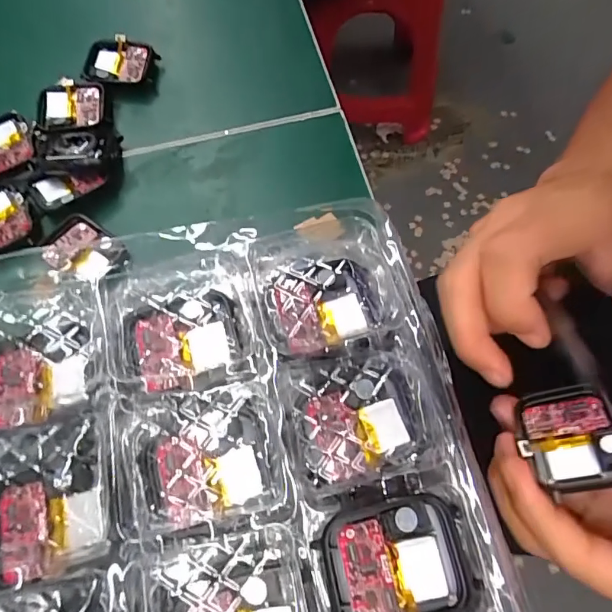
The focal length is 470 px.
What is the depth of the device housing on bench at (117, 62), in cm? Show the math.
Edges: (86, 58), (161, 58)
Real size ≈ 4.9 cm
Apparent size = 161 − 86 = 75 px
Depth = focal length × real size / apparent size = 470 × 4.9 / 75 = 30.7 cm
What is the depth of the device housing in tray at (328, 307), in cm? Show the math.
Edges: (269, 323), (369, 284)
Real size ≈ 4.2 cm
Apparent size = √((369 − 269)² + (323 − 284)²) = 107 px
Depth = focal length × real size / apparent size = 470 × 4.2 / 107 = 18.4 cm
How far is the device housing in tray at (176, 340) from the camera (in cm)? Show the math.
Edges: (125, 353), (240, 330)
Real size ≈ 4.4 cm
Apparent size = √((240 − 125)² + (353 − 330)²) = 117 px
Depth = focal length × real size / apparent size = 470 × 4.4 / 117 = 17.7 cm
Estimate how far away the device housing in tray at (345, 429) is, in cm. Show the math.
Edges: (350, 358), (350, 481)
Real size ≈ 4.5 cm
Apparent size = 481 − 358 = 123 px
Depth = focal length × real size / apparent size = 470 × 4.5 / 123 = 17.2 cm
